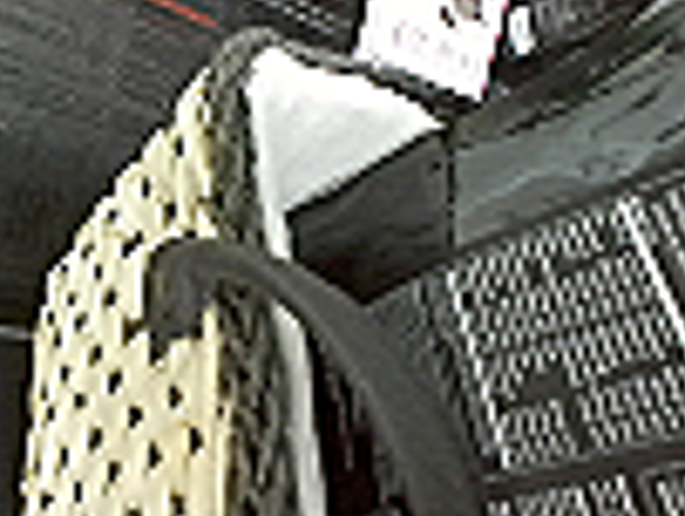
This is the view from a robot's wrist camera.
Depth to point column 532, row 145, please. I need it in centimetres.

Approximately 22.1 cm

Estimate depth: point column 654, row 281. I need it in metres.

Approximately 0.180 m

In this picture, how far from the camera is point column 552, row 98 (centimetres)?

Approximately 22.2 cm

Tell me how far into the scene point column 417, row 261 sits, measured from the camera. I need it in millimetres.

Approximately 242 mm

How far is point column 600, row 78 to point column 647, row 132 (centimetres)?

Approximately 2.8 cm

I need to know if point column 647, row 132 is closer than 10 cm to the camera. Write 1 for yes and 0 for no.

0

